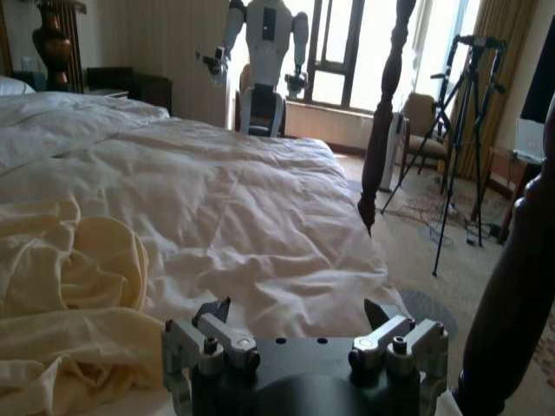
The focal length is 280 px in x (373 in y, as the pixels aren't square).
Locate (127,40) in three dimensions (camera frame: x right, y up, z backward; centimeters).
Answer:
(-176.6, 149.3, -319.9)

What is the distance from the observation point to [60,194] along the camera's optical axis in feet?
2.422

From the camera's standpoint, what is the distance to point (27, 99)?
1.156 m

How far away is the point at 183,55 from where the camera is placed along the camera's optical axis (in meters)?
3.314

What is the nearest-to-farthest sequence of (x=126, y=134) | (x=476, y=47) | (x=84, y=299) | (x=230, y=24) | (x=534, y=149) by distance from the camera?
(x=84, y=299), (x=126, y=134), (x=230, y=24), (x=476, y=47), (x=534, y=149)

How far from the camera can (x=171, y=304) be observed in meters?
0.482

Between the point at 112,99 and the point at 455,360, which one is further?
the point at 112,99

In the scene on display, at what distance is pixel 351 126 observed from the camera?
14.861 ft

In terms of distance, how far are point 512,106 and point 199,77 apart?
14.559 feet

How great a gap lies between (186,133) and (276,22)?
2.524 ft

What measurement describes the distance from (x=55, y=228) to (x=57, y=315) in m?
0.192

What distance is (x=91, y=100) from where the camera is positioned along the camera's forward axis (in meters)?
1.473

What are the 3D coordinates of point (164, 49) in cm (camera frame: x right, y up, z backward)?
(-137.2, 144.6, -328.7)

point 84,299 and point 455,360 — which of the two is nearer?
point 84,299

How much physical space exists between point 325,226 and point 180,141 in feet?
2.752

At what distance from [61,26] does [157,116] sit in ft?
3.618

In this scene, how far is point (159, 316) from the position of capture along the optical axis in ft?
1.494

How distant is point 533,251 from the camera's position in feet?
1.459

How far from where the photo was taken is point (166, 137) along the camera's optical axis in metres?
1.323

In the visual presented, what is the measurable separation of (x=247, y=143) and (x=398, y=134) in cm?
236.5

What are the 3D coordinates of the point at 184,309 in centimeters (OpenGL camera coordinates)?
(-16.2, -12.0, -46.9)

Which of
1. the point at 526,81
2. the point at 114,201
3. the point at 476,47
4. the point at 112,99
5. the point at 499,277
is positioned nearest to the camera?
the point at 499,277

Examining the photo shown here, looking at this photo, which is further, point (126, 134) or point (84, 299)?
point (126, 134)
